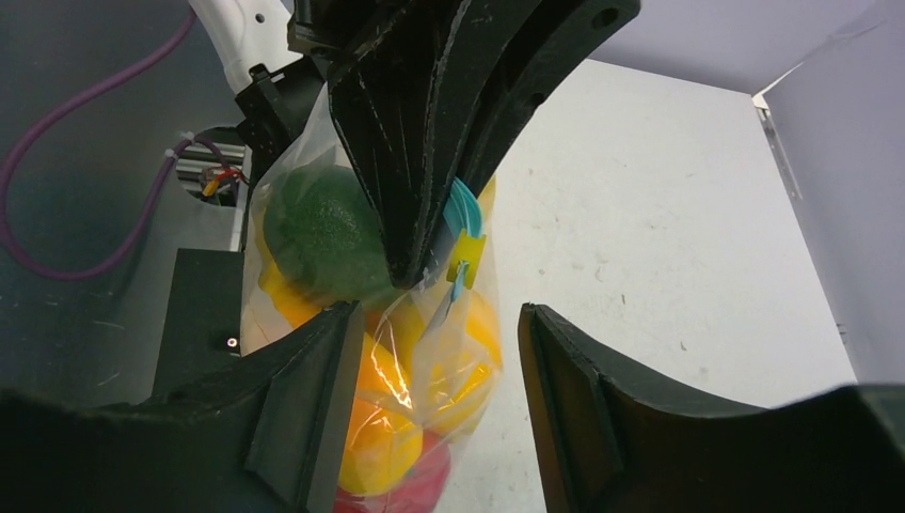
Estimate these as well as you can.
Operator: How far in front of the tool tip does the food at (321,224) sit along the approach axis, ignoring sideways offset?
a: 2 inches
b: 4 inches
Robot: a
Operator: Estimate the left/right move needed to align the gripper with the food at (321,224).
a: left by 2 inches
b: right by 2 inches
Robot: a
